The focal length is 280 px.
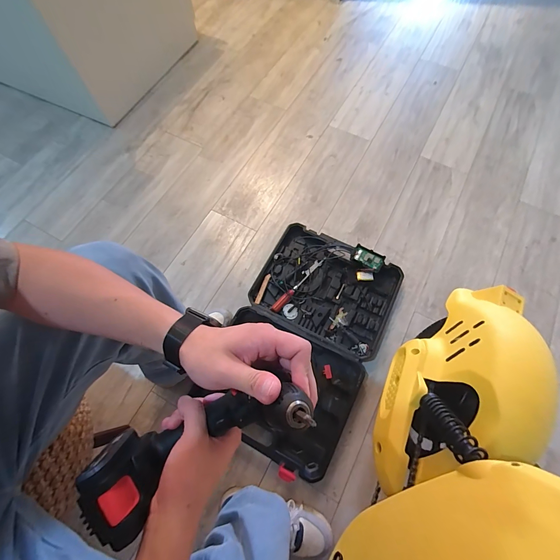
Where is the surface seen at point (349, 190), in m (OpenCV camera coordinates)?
(0.264, -0.342, 1.074)

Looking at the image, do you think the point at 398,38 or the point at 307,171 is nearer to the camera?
the point at 307,171

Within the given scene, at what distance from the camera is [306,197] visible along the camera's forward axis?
3.493 feet

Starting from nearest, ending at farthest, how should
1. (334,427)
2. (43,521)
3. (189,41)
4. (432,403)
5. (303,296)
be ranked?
(43,521) → (432,403) → (334,427) → (303,296) → (189,41)

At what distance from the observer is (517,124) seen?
116.6cm

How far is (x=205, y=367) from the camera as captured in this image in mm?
245

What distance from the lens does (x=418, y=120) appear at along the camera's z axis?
118.1cm

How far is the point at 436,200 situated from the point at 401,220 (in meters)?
0.16

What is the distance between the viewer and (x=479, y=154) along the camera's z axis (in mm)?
1131

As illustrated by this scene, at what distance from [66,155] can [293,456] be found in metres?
1.32

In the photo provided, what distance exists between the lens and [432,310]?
90.3 centimetres

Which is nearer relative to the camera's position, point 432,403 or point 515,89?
point 432,403

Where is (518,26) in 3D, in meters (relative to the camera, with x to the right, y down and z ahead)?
(1.156, -1.232, 1.370)

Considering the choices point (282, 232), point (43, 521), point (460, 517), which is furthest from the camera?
point (282, 232)

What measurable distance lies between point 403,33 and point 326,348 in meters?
1.58

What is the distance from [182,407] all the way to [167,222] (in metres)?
0.86

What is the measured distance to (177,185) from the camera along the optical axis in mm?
1063

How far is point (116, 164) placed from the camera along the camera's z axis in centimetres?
109.7

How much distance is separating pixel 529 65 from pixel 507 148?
54.5 centimetres

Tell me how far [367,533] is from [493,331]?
421mm

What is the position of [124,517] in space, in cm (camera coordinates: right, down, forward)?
(-13.7, 20.8, 24.8)

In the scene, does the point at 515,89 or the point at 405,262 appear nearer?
the point at 405,262

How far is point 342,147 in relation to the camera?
1.15m
